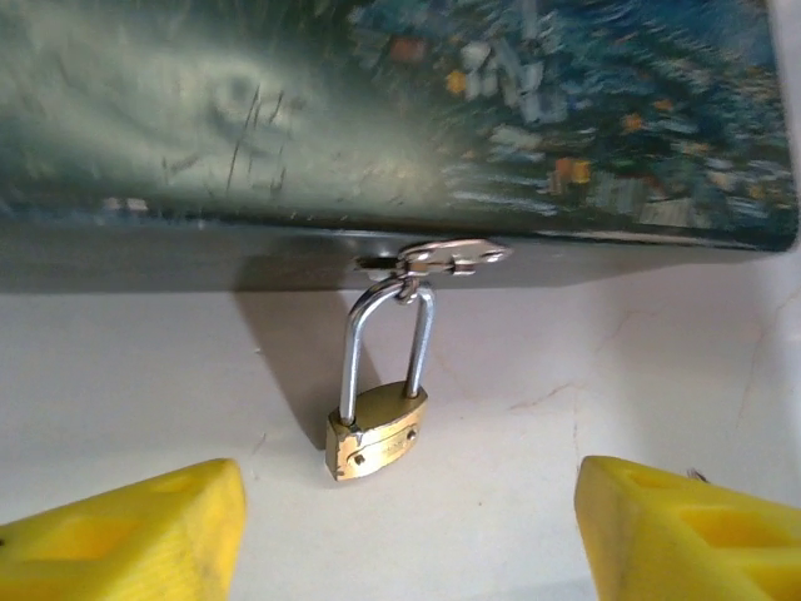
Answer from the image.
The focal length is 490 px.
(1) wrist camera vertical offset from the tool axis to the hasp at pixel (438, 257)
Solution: Aligning the fingers with the hasp at pixel (438, 257), as seen in the wrist camera, takes a vertical move of 1.6 inches up.
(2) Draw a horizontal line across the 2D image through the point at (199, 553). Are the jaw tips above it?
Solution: Yes.
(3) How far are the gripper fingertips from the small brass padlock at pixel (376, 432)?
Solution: The Euclidean distance from the gripper fingertips to the small brass padlock at pixel (376, 432) is 1.7 inches.
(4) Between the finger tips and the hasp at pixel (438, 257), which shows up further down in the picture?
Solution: In the picture, the finger tips appear further down.
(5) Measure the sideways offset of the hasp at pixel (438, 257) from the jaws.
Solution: The left-right offset of the hasp at pixel (438, 257) with respect to the end effector is 0.2 inches right.
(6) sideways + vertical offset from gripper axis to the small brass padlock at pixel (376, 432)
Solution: The sideways and vertical offset from the gripper's axis to the small brass padlock at pixel (376, 432) is 0.3 inches left and 0.8 inches down.
